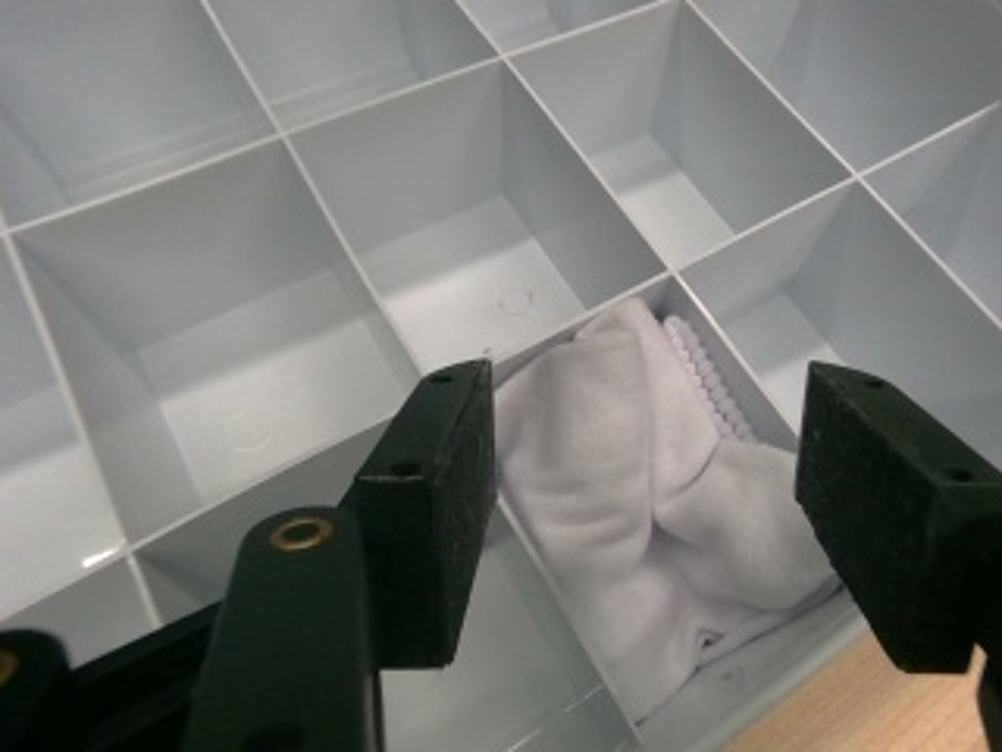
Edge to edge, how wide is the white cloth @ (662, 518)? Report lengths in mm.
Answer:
72
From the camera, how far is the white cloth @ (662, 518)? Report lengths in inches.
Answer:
8.5
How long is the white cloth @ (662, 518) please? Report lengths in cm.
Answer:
11.2
